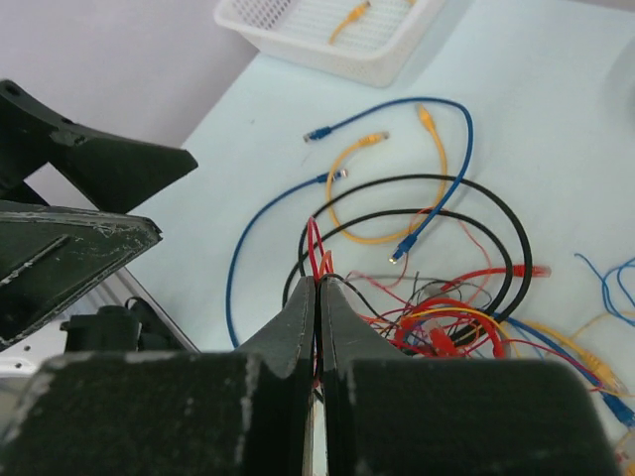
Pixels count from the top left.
Give the depth of the spot at pixel [210, 101] relative to the camera. Tell me briefly.
75.7 cm from the camera.
How much depth separates the spot at pixel [526, 311] from the spot at pixel [204, 68]? Answer in a sentence.
It's 29.8 cm farther away.
I need to know if the spot at pixel [426, 457] is closer than 4.8 cm to the camera.
Yes.
What's the camera's distance to the spot at pixel [333, 110]? Tell me briefly.
Depth: 60.9 cm.
